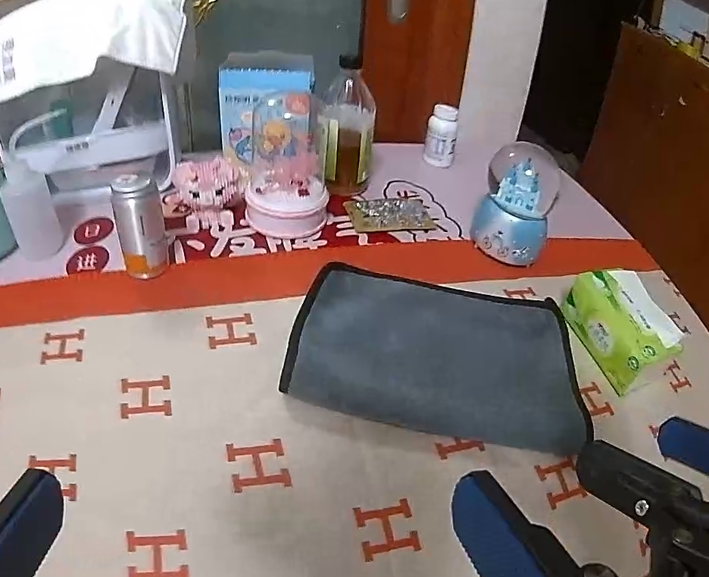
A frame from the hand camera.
Question: Let me know the depth of the spot at x=137, y=117. A rough figure will do. Reply in plain English.
Answer: Roughly 54 cm from the viewpoint.

Question: Let me know the depth of the spot at x=68, y=291. A rough figure will do. Reply in plain English.
Answer: Roughly 46 cm from the viewpoint.

Question: Let me know the depth of the spot at x=372, y=221. A rough figure will do. Reply in plain English.
Answer: Roughly 62 cm from the viewpoint.

Question: Let me know the depth of the spot at x=430, y=133. A rough figure will do. Reply in plain English.
Answer: Roughly 75 cm from the viewpoint.

Question: Let me know the depth of the spot at x=45, y=47. A rough figure will do. Reply in plain English.
Answer: Roughly 42 cm from the viewpoint.

